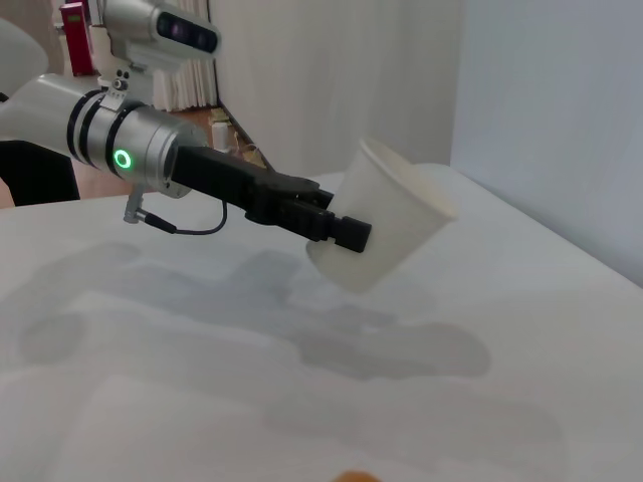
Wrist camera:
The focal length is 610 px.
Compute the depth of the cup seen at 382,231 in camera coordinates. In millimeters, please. 374 millimeters
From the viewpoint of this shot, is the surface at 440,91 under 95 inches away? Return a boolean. true
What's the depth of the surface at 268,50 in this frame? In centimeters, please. 201.8 centimeters
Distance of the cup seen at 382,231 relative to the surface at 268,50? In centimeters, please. 177.5 centimeters
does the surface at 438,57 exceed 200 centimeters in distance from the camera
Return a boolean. false
